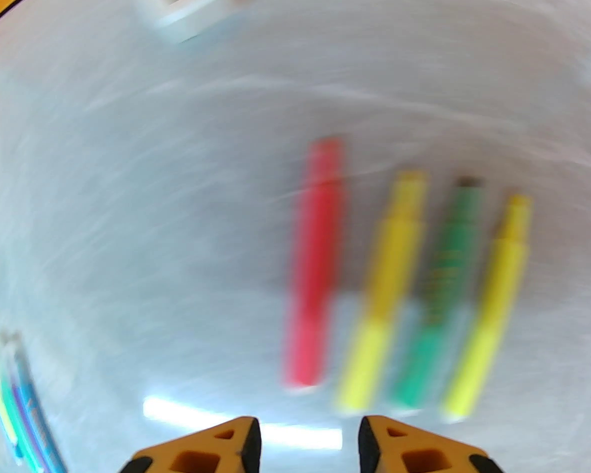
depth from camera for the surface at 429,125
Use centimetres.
Roughly 15.9 cm.
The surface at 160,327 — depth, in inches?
Roughly 6.7 in.
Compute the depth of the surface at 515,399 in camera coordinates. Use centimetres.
Roughly 14.5 cm.
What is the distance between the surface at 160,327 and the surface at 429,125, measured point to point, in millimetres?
Roughly 181 mm.
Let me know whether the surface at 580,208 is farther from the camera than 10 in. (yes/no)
No.
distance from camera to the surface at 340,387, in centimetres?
Roughly 15.8 cm.
